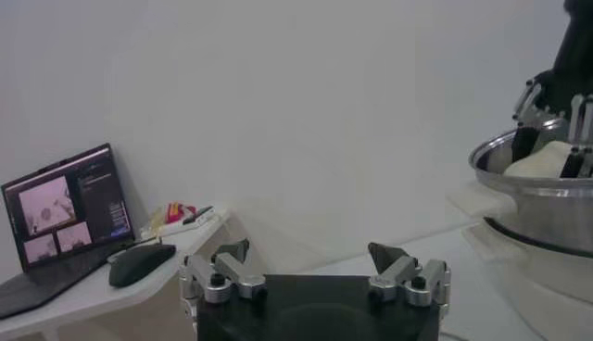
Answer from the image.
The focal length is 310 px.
From the lens, the surface at <84, 204> is about 757mm away.
The distance between the lens and the surface at <181, 133> is 725mm.
From the camera's viewpoint, the farther of the surface at <26, 174> and the surface at <328, 147> is the surface at <26, 174>.
From the lens, the surface at <349, 143> is about 677mm away.
From the lens, the surface at <421, 91> is about 636mm away.
